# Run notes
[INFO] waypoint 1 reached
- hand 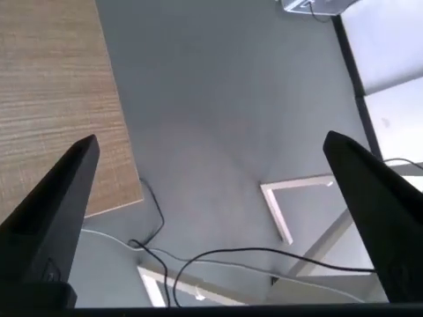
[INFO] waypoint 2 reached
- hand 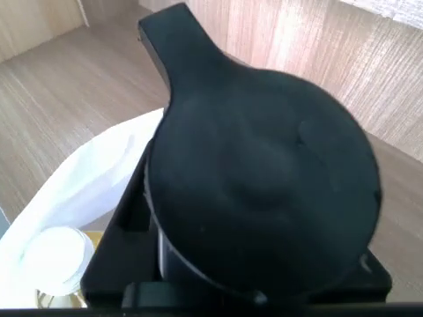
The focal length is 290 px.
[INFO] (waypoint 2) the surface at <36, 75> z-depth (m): 0.54
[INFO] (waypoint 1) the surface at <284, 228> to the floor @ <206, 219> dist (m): 0.47
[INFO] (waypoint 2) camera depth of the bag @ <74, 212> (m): 0.35
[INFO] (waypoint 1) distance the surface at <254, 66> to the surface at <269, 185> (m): 0.66
